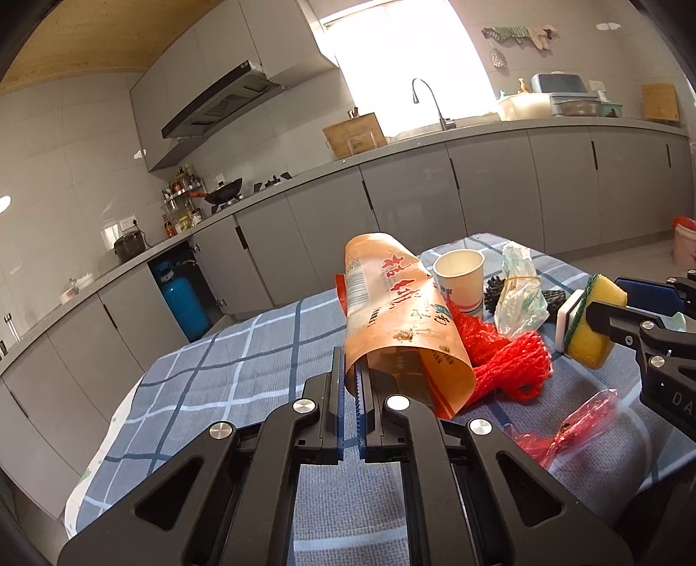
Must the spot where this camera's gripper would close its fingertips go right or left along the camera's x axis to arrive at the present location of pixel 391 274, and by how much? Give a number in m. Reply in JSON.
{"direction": "right", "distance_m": 0.033}

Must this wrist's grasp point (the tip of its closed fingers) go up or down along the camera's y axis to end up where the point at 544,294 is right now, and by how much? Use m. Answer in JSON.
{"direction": "up", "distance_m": 0.023}

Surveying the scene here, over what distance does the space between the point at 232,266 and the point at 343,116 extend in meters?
1.263

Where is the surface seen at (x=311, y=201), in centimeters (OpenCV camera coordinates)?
(-17.3, -43.5, 134.5)

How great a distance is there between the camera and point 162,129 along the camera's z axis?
4.592 feet

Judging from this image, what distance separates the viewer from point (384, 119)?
1.514 m

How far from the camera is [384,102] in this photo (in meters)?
1.459

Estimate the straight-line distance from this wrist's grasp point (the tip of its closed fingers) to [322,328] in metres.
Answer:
0.321

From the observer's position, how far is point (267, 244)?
1.535 metres

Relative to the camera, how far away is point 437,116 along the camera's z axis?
1.358 metres

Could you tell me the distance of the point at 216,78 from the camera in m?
1.273

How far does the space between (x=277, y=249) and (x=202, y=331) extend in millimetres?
882

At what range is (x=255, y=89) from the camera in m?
1.465

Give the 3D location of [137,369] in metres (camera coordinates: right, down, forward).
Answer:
(-1.166, 0.470, 1.122)

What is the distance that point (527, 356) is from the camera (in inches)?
7.25

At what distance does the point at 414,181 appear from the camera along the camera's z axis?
3.806 feet

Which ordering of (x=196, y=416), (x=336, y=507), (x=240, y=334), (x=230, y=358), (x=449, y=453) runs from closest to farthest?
1. (x=449, y=453)
2. (x=336, y=507)
3. (x=196, y=416)
4. (x=230, y=358)
5. (x=240, y=334)

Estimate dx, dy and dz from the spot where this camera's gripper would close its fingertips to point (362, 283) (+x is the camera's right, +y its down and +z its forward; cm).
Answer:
(1.3, -3.6, 6.2)

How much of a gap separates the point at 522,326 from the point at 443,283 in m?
0.108

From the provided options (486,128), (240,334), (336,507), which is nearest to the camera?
(336,507)

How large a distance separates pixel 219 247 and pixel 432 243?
1.318 metres

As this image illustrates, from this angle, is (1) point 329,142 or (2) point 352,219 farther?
(1) point 329,142

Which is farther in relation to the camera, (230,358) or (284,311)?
(284,311)

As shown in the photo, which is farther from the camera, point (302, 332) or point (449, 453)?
point (302, 332)

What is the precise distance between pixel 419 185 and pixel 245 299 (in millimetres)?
1343

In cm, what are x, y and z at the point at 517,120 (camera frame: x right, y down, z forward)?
(78.3, -74.7, 86.0)

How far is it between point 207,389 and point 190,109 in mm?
1824
